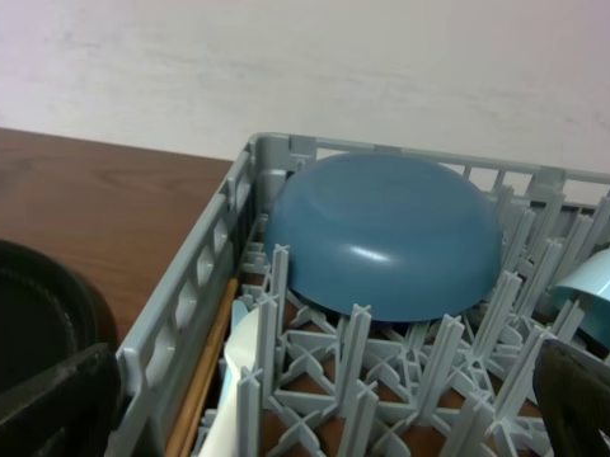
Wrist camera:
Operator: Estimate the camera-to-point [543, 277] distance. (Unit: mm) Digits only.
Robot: 330
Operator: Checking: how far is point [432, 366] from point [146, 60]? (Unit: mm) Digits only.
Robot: 544
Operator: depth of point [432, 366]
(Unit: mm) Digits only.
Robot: 242
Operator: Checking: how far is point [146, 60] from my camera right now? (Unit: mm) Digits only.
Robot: 575
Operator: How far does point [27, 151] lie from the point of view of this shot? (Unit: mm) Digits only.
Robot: 593
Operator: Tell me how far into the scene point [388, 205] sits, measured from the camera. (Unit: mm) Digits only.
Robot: 307
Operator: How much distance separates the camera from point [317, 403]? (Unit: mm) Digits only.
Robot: 264
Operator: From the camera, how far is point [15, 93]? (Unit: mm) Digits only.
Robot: 632
